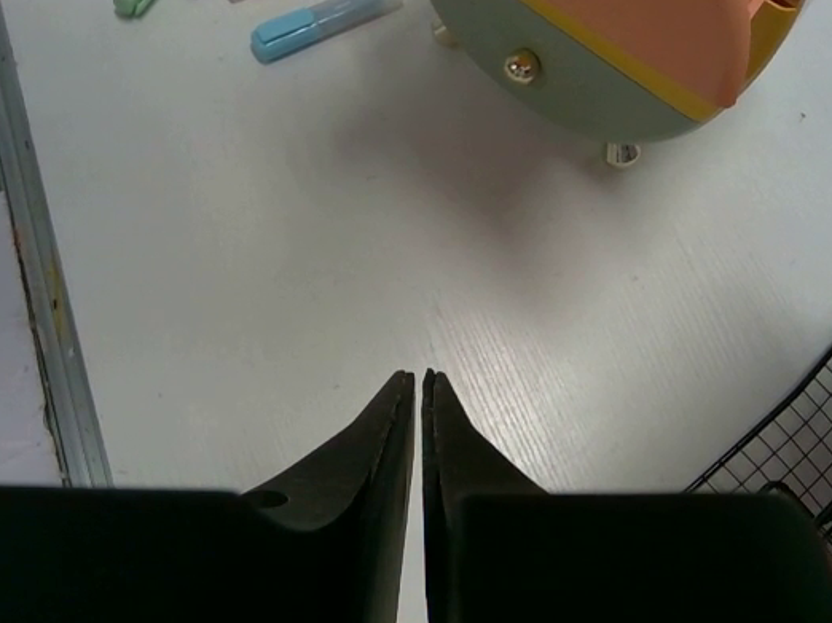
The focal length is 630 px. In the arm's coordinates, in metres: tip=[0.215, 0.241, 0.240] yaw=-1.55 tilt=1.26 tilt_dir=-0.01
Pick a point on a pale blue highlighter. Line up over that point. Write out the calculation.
Pale blue highlighter: at (294, 31)
Going straight down, the gripper lands at: (395, 486)
Offset right in the picture ≈ -0.083 m
Offset up in the picture ≈ 0.309 m
Picture right, in the arm's axes = (cos(yaw), sin(yaw)) = (cos(-1.55), sin(-1.55)) = (0.021, -1.000)
Picture up, in the arm's axes = (-sin(yaw), cos(yaw)) = (1.000, 0.021)
Move = offset right × picture right + offset up × picture up = -0.083 × (0.021, -1.000) + 0.309 × (1.000, 0.021) = (0.307, 0.089) m
New position = tip + move = (0.215, 0.241) + (0.307, 0.089) = (0.522, 0.330) m
Length of the move = √(0.307² + 0.089²) = 0.320 m
Lined up already (within 0.02 m)? 0.320 ≥ 0.02, so no
